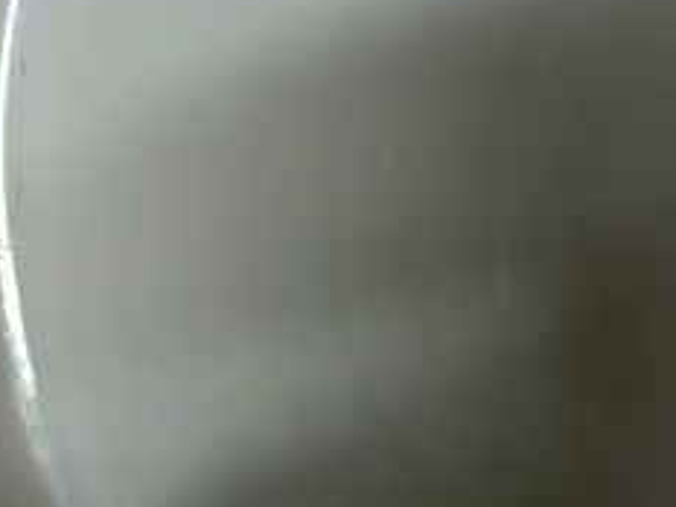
Camera-to-spot at (458, 199) range? I need it in mm. No need to be exact. Reply in plain English. -> About 83 millimetres from the camera.
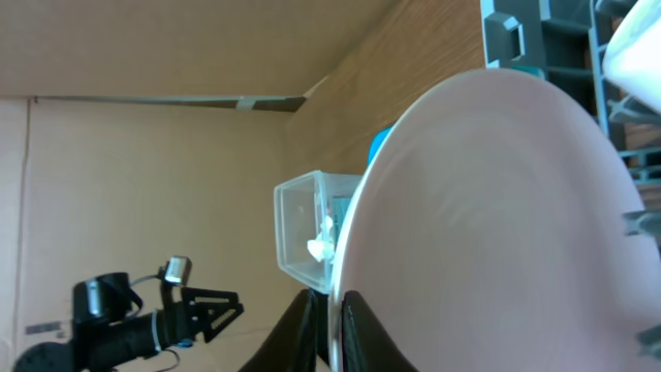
Camera-to-spot at (417, 93) range? I need it in mm. No need to be exact. Reply in plain English. -> About 439 millimetres from the camera.
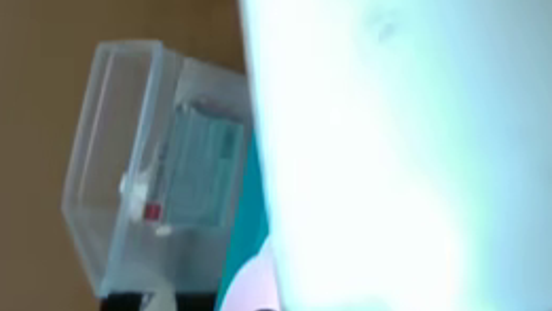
Camera-to-spot at (115, 280) range? I need it in mm. No need to be exact. Reply in plain English. -> About 481 millimetres from the camera.
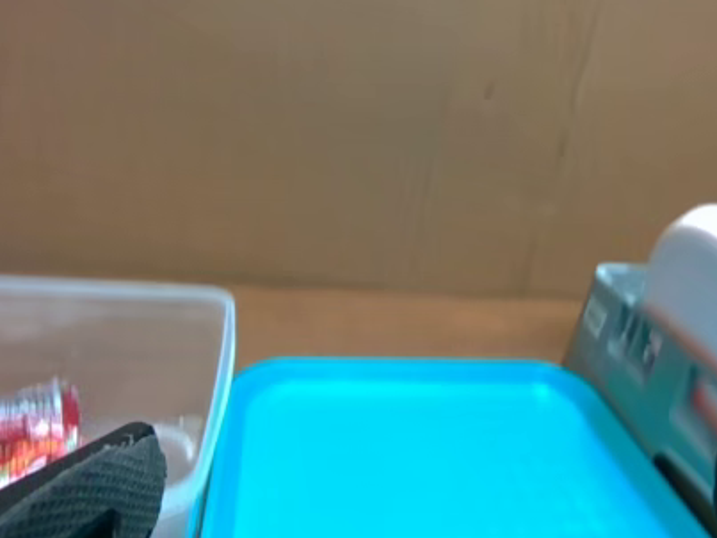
Camera-to-spot at (351, 458) range? I need it in mm. No need to be exact. Reply in plain English. -> About 409 millimetres from the camera.
